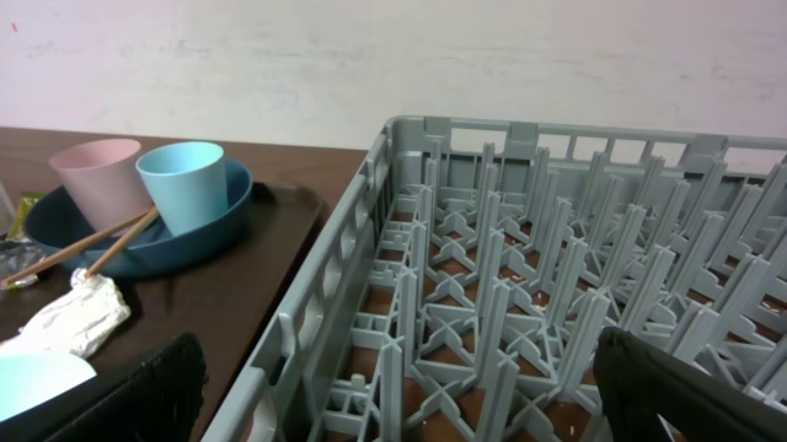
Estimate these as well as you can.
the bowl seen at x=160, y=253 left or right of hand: Left.
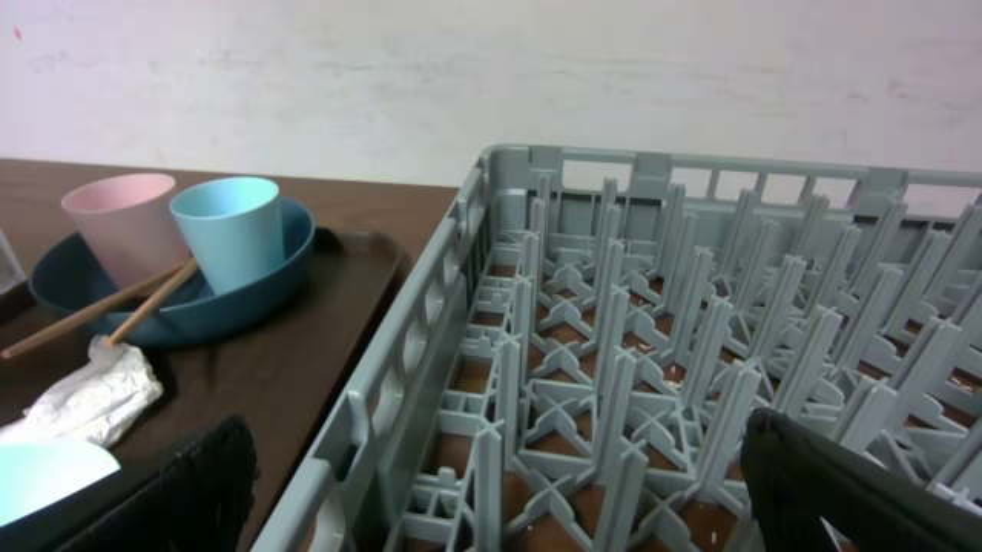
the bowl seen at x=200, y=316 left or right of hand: Left.
